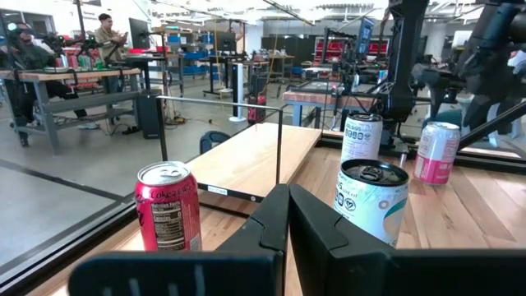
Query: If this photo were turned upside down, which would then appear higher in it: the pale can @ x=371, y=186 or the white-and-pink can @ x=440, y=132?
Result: the pale can
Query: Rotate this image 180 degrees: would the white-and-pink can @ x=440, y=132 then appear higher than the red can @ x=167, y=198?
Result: no
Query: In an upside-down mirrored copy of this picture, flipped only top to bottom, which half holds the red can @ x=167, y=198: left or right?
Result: left
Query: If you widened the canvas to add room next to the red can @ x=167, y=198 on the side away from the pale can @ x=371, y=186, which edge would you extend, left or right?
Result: left
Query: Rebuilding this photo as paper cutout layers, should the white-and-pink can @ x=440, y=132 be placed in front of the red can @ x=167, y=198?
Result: no
